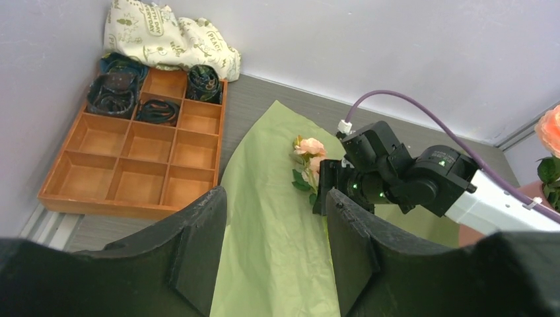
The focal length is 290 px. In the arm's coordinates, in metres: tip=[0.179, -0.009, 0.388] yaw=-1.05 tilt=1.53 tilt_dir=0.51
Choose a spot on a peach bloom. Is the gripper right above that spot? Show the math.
Peach bloom: at (547, 128)
Where the gripper would land: (203, 313)
Error right in the picture ~ 0.322 m
Error up in the picture ~ 0.148 m
Picture right, in the arm's axes = (cos(yaw), sin(yaw)) = (cos(-1.05), sin(-1.05)) = (0.498, -0.867)
Picture up, in the arm's axes = (-sin(yaw), cos(yaw)) = (0.867, 0.498)
Move = error right * picture right + error up * picture up = 0.322 * (0.498, -0.867) + 0.148 * (0.867, 0.498) = (0.289, -0.205) m
New position = tip + move = (0.179, -0.009) + (0.289, -0.205) = (0.468, -0.214) m
Length of the move = sqrt(0.289**2 + (-0.205)**2) = 0.354 m
Lined up (within 0.02 m)? 0.354 >= 0.02, so no
